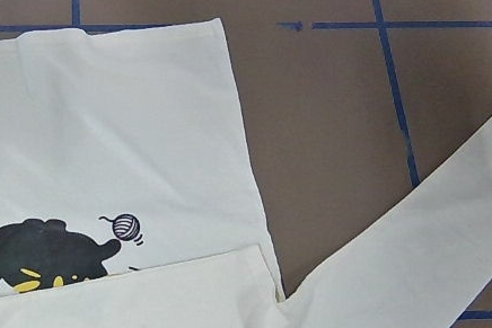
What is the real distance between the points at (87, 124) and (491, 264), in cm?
49.2
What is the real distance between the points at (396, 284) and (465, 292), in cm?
7.6
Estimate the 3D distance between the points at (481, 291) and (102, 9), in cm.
57.7
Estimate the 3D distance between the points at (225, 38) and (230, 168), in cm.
19.2
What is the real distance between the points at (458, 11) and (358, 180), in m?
0.313
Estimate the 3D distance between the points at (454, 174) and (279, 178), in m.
0.210
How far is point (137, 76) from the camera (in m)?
0.962
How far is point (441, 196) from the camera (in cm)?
91.8
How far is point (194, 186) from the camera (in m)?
0.910
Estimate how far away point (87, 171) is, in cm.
91.1
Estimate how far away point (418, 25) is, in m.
1.030
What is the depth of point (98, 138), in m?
0.929
